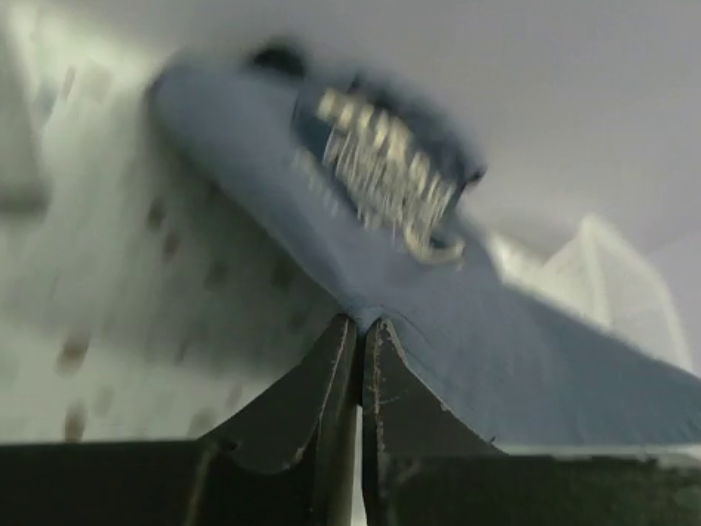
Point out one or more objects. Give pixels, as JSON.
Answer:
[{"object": "blue cloth", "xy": [534, 356]}]

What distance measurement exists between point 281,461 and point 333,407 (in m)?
0.03

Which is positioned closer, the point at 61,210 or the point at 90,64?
the point at 61,210

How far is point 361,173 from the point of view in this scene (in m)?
0.48

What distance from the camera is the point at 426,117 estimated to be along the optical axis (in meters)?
0.56

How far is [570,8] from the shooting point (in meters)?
0.46

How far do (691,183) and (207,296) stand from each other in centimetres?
63.7

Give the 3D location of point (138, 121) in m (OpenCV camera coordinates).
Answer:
(-0.170, -0.114, 0.471)

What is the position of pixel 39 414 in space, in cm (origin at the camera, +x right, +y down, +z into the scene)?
(-17.5, 8.5, 34.1)

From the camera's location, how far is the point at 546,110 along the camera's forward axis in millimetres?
574

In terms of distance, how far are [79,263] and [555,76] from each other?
440 millimetres

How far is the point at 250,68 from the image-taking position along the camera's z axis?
494 mm

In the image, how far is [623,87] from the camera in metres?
0.55

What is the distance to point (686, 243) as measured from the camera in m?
0.87

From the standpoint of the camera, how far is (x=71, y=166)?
1.363ft

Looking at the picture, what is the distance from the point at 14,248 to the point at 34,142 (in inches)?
3.18

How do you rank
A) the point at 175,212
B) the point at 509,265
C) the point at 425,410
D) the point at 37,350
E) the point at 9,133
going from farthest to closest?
the point at 509,265 > the point at 175,212 > the point at 9,133 > the point at 37,350 > the point at 425,410

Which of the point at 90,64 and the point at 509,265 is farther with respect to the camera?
the point at 509,265
